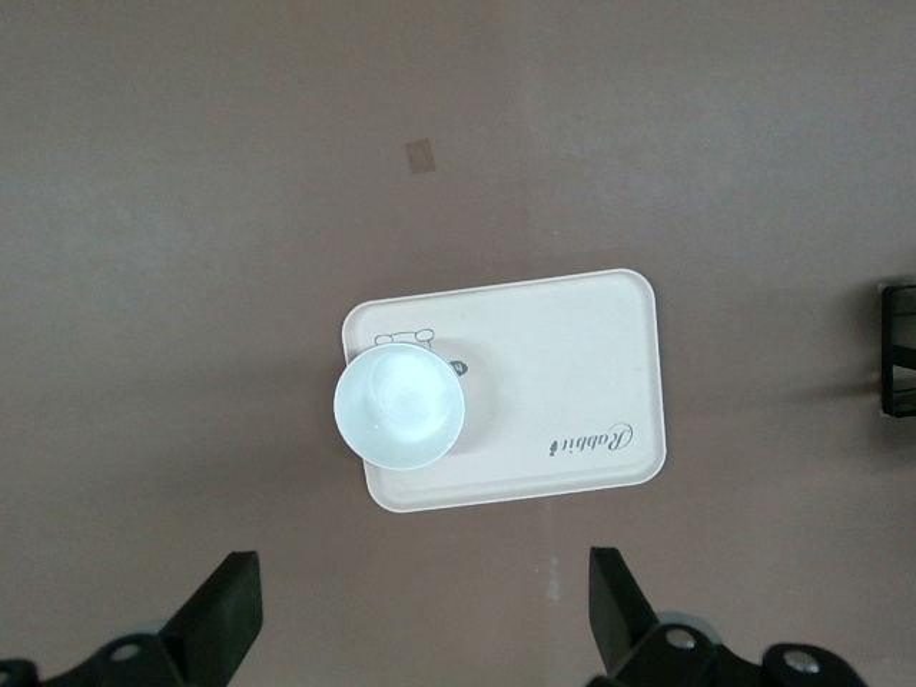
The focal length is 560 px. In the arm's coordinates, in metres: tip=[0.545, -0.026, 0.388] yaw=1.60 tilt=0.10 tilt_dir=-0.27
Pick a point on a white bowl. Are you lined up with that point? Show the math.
White bowl: at (398, 397)
Going straight down, the gripper lands at: (463, 340)
Offset right in the picture ≈ -0.064 m
Offset up in the picture ≈ -0.052 m
Picture right, in the arm's axes = (cos(yaw), sin(yaw)) = (cos(1.60), sin(1.60)) = (-0.029, 1.000)
Picture up, in the arm's axes = (-sin(yaw), cos(yaw)) = (-1.000, -0.029)
Move = offset right × picture right + offset up × picture up = -0.064 × (-0.029, 1.000) + (-0.052) × (-1.000, -0.029) = (0.054, -0.062) m
Target = tip + move = (0.545, -0.026) + (0.054, -0.062) = (0.599, -0.088) m
Length of the move = √(0.054² + (-0.062)²) = 0.082 m
Lined up (within 0.02 m)? 0.082 ≥ 0.02, so no
